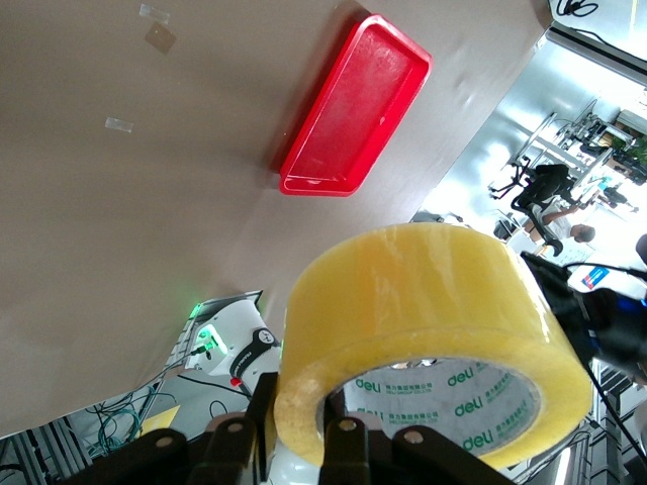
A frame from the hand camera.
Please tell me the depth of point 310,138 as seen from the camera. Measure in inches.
29.0 inches
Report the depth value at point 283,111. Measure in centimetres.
64.4 centimetres
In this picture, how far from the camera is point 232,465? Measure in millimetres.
93 millimetres
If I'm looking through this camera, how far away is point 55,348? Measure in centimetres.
64.6 centimetres
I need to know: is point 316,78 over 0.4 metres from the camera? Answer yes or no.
Yes
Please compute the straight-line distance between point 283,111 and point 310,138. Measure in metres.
0.103 metres
